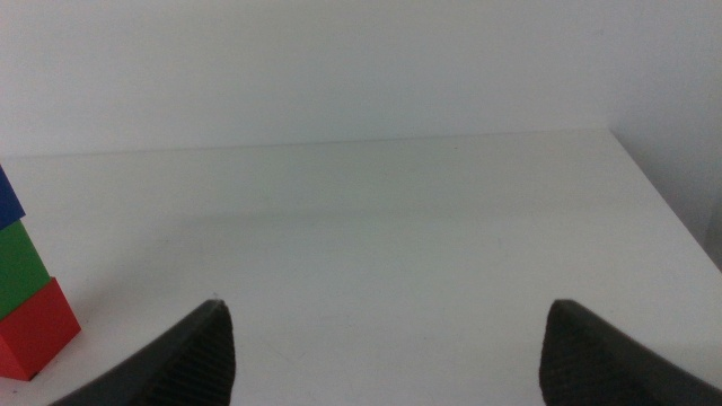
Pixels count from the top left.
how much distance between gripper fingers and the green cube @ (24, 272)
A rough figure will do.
About 0.32 meters.
